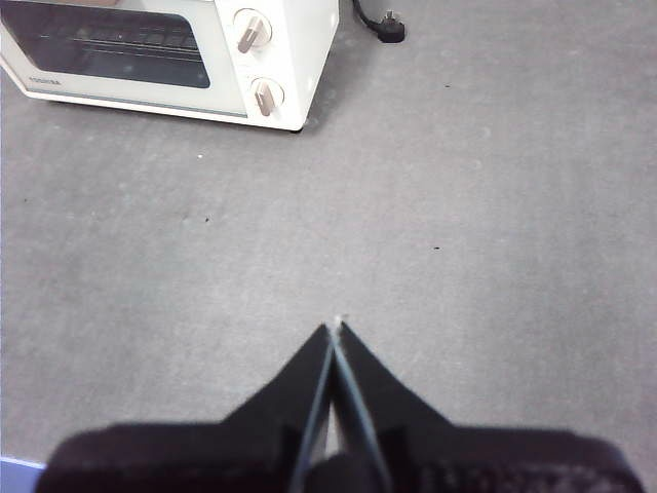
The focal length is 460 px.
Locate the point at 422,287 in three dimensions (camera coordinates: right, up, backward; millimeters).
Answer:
(84, -41, -451)

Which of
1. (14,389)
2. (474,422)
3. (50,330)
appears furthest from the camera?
(50,330)

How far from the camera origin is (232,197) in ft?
1.695

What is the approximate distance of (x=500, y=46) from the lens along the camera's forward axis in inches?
24.84

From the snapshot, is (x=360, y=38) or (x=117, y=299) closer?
(x=117, y=299)

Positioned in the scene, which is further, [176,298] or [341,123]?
[341,123]

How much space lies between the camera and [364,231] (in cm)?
48.7

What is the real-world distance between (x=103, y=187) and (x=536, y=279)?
477mm

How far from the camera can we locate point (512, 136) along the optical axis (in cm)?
54.6

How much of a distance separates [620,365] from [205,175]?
1.502 ft

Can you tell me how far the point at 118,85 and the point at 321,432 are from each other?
551 mm

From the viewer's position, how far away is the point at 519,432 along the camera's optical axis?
5.7 centimetres

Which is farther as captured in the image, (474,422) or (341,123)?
(341,123)

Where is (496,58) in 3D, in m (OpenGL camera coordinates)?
(0.213, 0.249, -0.620)

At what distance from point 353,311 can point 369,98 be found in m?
0.294

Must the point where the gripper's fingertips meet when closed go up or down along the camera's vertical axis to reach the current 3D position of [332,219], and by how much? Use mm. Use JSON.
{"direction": "up", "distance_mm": 54}

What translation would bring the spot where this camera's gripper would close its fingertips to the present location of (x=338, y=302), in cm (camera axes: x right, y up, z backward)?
(0.2, -3.0, -31.2)

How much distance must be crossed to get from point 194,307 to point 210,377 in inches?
2.85

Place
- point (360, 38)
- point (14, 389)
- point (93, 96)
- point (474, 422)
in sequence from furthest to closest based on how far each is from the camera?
1. point (360, 38)
2. point (93, 96)
3. point (14, 389)
4. point (474, 422)

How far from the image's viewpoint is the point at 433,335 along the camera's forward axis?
42.5 centimetres

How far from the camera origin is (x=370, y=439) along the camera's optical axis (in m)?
0.079

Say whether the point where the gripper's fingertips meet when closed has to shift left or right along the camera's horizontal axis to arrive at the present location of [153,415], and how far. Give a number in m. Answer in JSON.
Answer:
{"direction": "left", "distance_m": 0.157}

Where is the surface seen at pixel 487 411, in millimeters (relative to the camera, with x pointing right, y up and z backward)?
(126, -139, -389)

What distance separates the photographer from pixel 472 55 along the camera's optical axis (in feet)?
2.049

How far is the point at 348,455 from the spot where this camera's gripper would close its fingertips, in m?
0.039

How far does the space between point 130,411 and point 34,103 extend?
448 millimetres

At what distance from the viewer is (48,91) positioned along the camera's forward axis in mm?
566
